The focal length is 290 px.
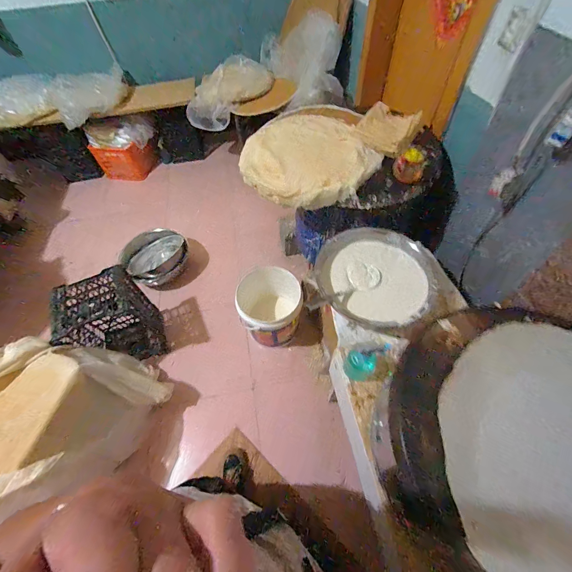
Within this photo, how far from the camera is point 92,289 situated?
1.27m

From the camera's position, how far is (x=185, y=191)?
8.548 feet

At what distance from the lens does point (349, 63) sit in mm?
1837

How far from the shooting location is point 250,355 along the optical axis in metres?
1.56

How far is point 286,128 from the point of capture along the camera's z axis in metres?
1.19

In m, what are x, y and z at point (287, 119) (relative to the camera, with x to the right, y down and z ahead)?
(0.007, -0.712, 1.221)

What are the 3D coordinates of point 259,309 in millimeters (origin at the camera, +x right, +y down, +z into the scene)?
(-144, 123, 1523)

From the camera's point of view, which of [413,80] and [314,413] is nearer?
[314,413]

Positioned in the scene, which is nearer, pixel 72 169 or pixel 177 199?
pixel 72 169

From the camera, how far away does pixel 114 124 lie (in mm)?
2086

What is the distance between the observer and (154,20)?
170.0cm

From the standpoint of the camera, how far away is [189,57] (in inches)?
73.08

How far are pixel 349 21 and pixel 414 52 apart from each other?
0.47m

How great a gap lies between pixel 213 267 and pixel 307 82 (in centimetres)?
134.1

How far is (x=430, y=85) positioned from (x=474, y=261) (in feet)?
3.69

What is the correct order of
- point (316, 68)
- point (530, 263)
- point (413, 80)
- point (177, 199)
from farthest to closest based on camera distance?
point (177, 199), point (316, 68), point (413, 80), point (530, 263)

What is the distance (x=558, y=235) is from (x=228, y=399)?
4.619 feet

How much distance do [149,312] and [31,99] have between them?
1.54 metres

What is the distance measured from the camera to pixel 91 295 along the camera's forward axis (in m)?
1.25

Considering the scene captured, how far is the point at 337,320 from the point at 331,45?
5.737 feet

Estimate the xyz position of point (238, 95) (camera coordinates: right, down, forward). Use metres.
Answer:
(-0.336, -1.343, 2.010)

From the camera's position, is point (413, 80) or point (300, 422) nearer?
point (300, 422)

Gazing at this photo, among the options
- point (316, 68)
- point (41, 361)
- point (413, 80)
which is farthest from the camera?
point (316, 68)
